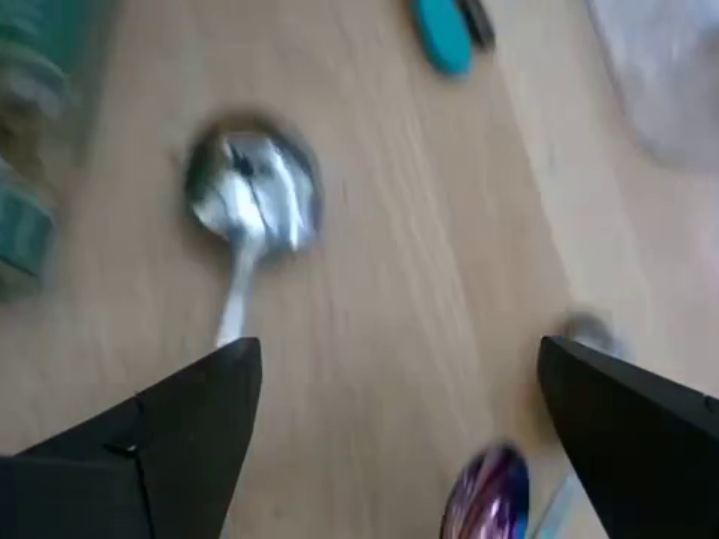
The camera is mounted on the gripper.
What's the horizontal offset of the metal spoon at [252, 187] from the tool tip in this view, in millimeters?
Roughly 37 millimeters left.

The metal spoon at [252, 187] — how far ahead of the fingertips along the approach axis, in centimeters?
3.1 centimeters from the fingertips.

